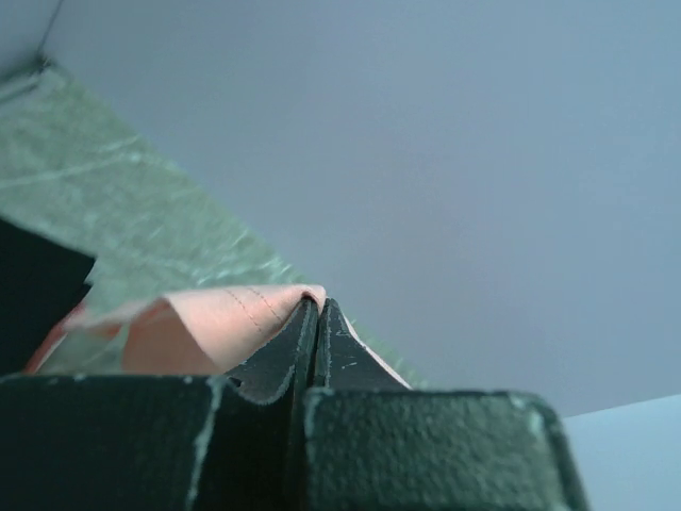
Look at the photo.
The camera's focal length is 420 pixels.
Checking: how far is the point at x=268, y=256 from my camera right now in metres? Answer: 0.757
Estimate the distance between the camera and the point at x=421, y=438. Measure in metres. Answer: 0.031
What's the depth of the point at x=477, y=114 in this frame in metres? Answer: 0.547
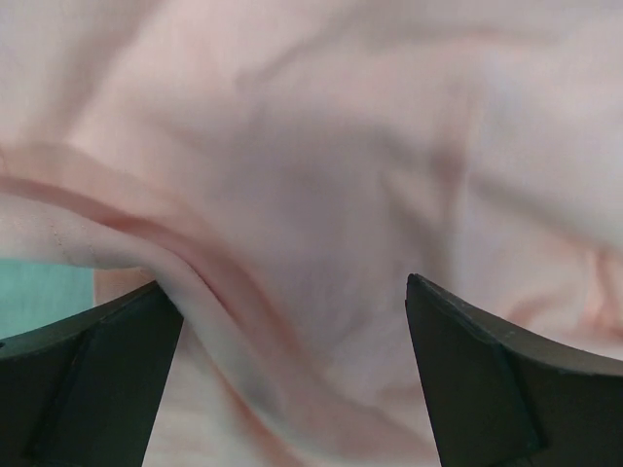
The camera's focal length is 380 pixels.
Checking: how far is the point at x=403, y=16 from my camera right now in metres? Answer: 0.138
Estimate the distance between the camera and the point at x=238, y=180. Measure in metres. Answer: 0.145
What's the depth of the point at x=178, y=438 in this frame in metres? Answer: 0.161
